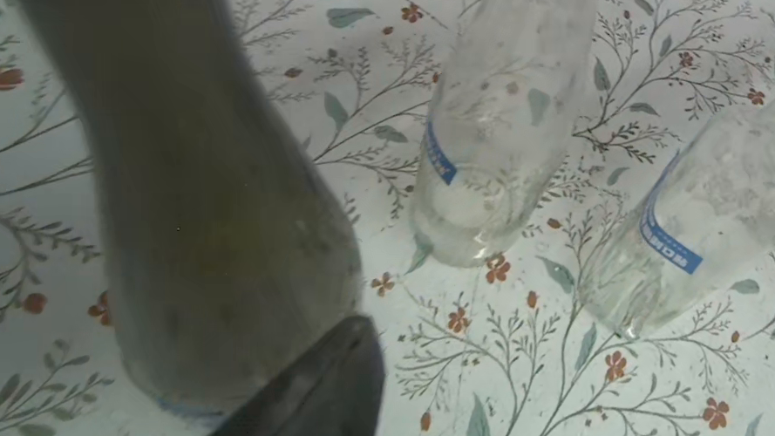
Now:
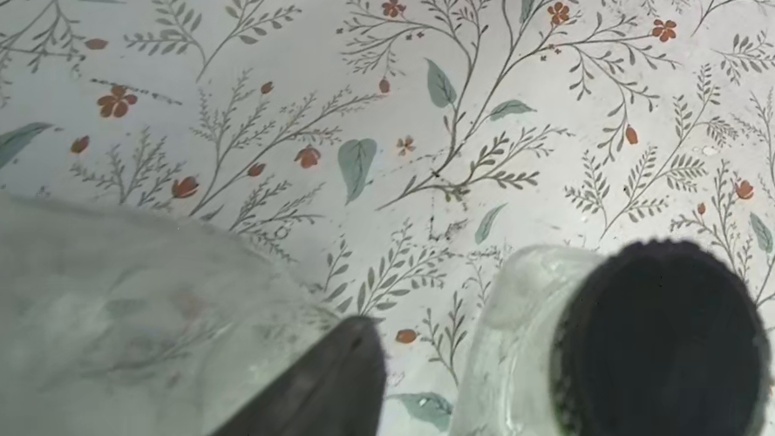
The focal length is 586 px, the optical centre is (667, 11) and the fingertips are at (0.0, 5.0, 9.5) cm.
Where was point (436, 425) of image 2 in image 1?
[562, 287]
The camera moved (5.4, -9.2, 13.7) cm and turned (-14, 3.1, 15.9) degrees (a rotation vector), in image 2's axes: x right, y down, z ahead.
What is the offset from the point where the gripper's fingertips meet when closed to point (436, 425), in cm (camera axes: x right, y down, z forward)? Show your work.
In image 1: (562, 287)
Lens distortion: small
With the camera's turn undone = (562, 287) rotated by (14, -3.1, -15.9) degrees = (594, 151)
Shift in y = 151 - 425 = -274 px
Pixels from centre = 151 - 11 = 140 px
Depth = (focal length · move down - pixels from centre · move ahead) / shift = (586 · (-9.2) - 140 · 13.7) / (-274) = (-5391.2 - 1918) / (-274) = -7309.2 / (-274) = 26.7 cm
Right of the camera ≈ -10.5 cm
Down from the camera ≈ 17.7 cm
From the fingertips = (right, down, depth) - fingertips = (-10.5, 17.7, 26.7) - (0.0, 5.0, 9.5) = (-10.5, 12.7, 17.2) cm
Between the fingers? no
